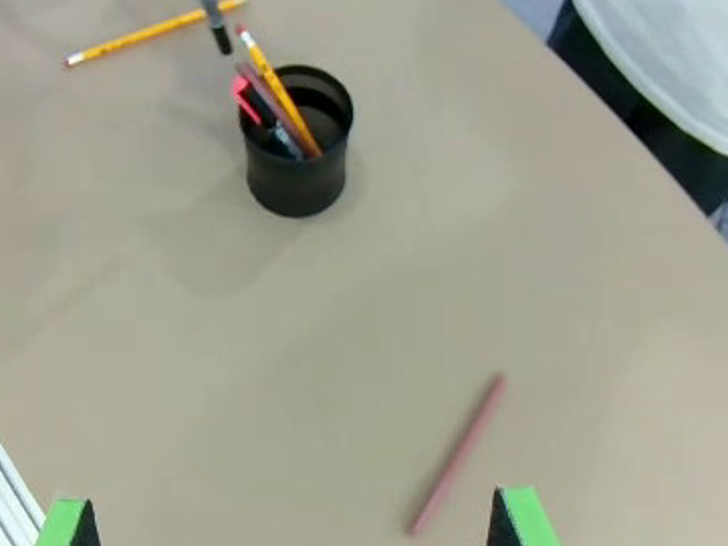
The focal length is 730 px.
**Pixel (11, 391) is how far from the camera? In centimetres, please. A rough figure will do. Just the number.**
53

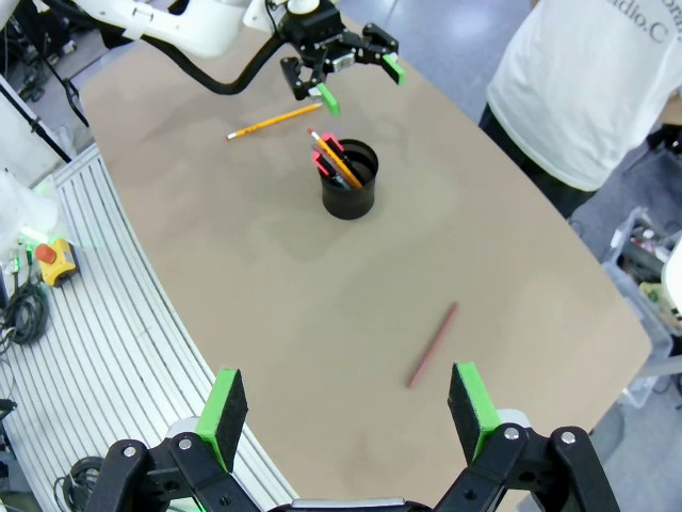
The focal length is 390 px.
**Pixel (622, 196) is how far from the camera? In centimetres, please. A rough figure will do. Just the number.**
166

